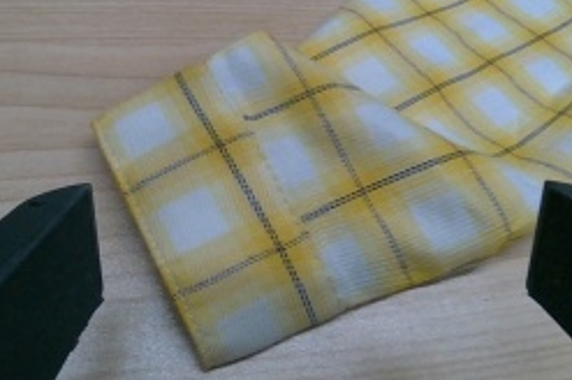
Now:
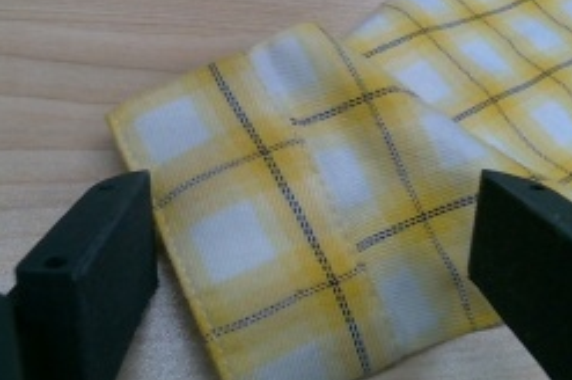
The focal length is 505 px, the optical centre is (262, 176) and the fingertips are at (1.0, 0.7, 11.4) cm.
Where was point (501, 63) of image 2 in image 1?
[448, 55]
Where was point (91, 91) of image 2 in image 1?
[83, 99]
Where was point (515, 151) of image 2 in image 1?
[456, 133]
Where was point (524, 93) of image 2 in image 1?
[467, 81]
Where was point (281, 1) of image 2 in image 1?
[249, 10]
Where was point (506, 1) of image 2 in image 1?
out of view
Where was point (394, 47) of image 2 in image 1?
[346, 46]
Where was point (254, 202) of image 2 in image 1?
[211, 187]
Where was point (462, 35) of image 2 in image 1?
[412, 32]
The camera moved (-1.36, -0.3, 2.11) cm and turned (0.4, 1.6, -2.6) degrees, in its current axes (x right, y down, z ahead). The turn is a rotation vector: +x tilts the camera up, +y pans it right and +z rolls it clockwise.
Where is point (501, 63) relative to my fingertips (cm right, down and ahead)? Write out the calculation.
In image 1: (448, 55)
Lens distortion: small
With the camera's turn undone = (448, 55) rotated by (-0.4, -1.6, 2.6) degrees = (437, 68)
Disparity in x = 437 − 501 = -64 px
Pixels from centre = 437 − 262 = 175 px
Depth = (focal length × move right − pixels from centre × move ahead) / disparity = (505 × (-1.36) − 175 × 2.11) / (-64) = (-686.8 − 369.25) / (-64) = -1056.05 / (-64) = 16.5 cm
Right of the camera = (x − centre x) × depth / focal length = (501 − 262) × 16.5 / 505 = 7.8 cm
Down from the camera = (y − centre y) × depth / focal length = (63 − 176) × 16.5 / 505 = -3.7 cm
Offset = (right, down, depth) − fingertips = (7.8, -3.7, 16.5) − (1.0, 0.7, 11.4) = (6.8, -4.4, 5.1) cm
Would the fingertips close on that exact spot? no
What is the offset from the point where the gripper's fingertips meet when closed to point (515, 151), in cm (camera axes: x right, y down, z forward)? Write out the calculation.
In image 1: (456, 133)
Lens distortion: small
With the camera's turn undone = (456, 133) rotated by (-0.4, -1.6, 2.6) degrees = (442, 145)
Disparity in x = 442 − 515 = -73 px
Pixels from centre = 442 − 262 = 180 px
Depth = (focal length × move right − pixels from centre × move ahead) / disparity = (505 × (-1.36) − 180 × 2.11) / (-73) = (-686.8 − 379.8) / (-73) = -1066.6 / (-73) = 14.6 cm
Right of the camera = (x − centre x) × depth / focal length = (515 − 262) × 14.6 / 505 = 7.3 cm
Down from the camera = (y − centre y) × depth / focal length = (151 − 176) × 14.6 / 505 = -0.7 cm
Offset = (right, down, depth) − fingertips = (7.3, -0.7, 14.6) − (1.0, 0.7, 11.4) = (6.3, -1.4, 3.2) cm
Would the fingertips close on that exact spot? no
